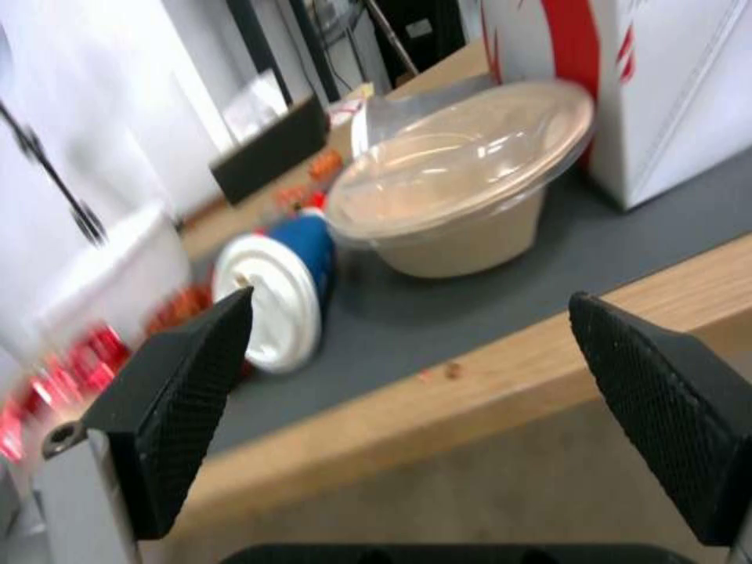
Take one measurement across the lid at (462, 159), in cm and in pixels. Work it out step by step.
Physical size ≈ 19.2 cm
Edge pixels: (328, 221), (591, 101)
Apparent size = √((591 - 328)² + (221 - 101)²) = 289 px
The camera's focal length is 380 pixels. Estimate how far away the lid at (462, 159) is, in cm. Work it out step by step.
Distance from the camera = focal length × physical size / apparent size = 380 × 19.2 / 289 = 25.2 cm
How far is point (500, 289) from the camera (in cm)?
26.6
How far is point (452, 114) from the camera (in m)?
0.335
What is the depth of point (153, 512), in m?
0.072
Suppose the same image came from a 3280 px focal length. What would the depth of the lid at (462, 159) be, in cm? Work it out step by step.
Distance from the camera = focal length × physical size / apparent size = 3280 × 19.2 / 289 = 217.9 cm
